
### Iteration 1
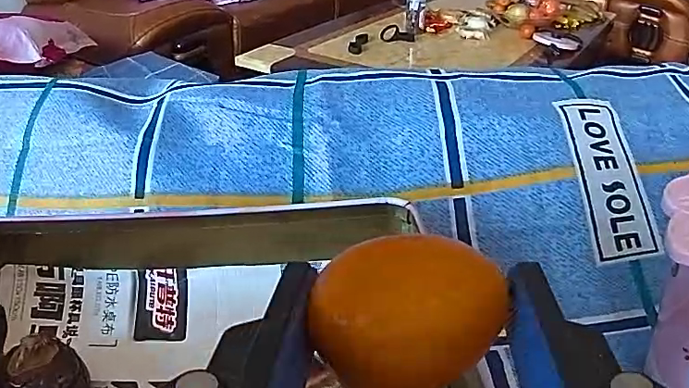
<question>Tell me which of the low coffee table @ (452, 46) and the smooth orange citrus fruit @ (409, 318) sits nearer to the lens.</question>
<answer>the smooth orange citrus fruit</answer>
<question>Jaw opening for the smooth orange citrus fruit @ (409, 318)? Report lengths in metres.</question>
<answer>around 0.037m</answer>

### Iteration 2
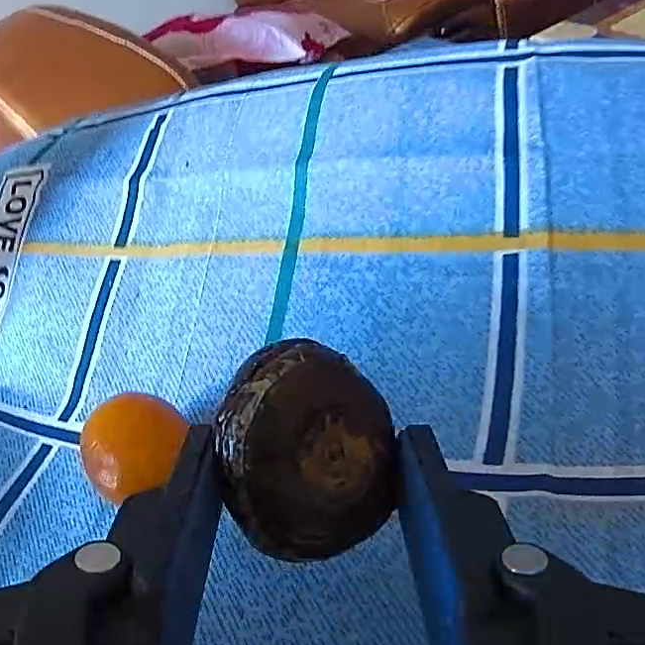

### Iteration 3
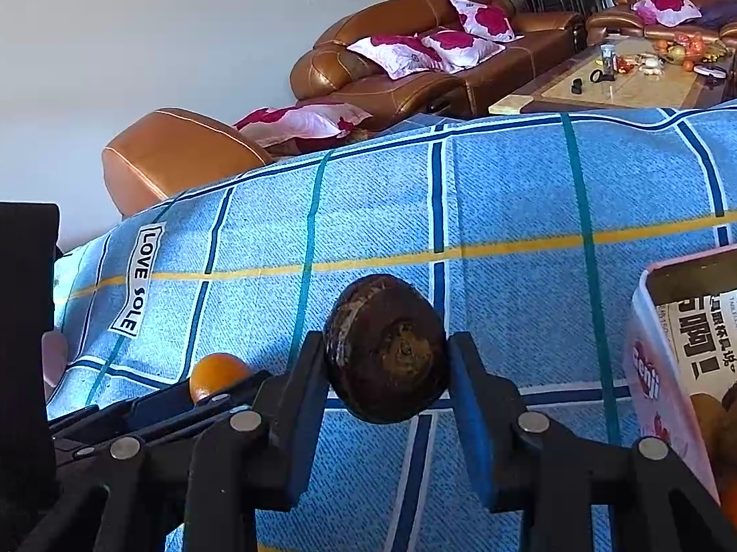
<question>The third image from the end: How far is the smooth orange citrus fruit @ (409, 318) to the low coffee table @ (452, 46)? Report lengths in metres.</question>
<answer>around 1.534m</answer>
